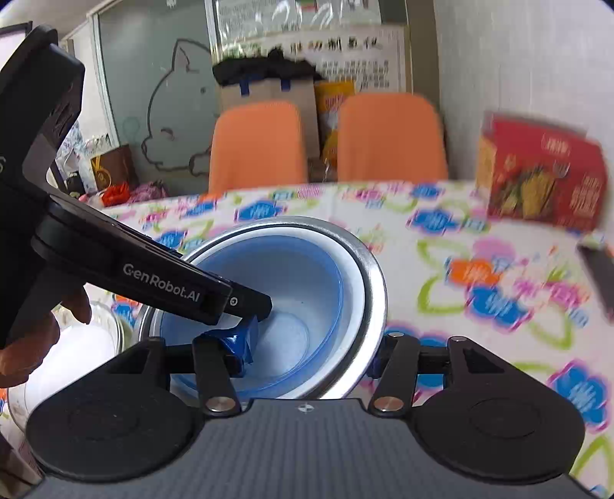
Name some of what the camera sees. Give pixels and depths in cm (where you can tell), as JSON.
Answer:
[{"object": "glass bowl", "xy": [65, 357]}, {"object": "steel bowl", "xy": [371, 268], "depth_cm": 12.1}, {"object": "blue bowl", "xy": [295, 292], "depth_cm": 15.6}]

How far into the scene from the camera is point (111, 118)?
139.5 centimetres

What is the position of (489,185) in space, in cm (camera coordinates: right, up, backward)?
(27.5, 10.0, -36.3)

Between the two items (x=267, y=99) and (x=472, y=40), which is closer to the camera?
(x=472, y=40)

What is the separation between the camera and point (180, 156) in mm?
1522

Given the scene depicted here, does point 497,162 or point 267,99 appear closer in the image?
point 497,162

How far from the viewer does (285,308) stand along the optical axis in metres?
0.156

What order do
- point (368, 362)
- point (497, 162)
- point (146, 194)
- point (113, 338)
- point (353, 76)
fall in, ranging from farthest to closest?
point (146, 194)
point (353, 76)
point (497, 162)
point (113, 338)
point (368, 362)

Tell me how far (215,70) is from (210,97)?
266mm

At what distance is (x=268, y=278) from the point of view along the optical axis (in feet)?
0.527

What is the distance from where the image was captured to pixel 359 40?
102.8 cm

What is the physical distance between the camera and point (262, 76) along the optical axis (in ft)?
3.373

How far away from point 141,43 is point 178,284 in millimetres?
1835

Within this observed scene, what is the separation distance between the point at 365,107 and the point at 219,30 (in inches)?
35.84

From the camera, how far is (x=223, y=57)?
1141mm

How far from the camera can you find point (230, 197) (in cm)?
54.0

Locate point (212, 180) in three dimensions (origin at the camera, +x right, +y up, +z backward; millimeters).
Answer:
(-343, 253, -974)

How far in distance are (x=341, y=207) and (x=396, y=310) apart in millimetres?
227
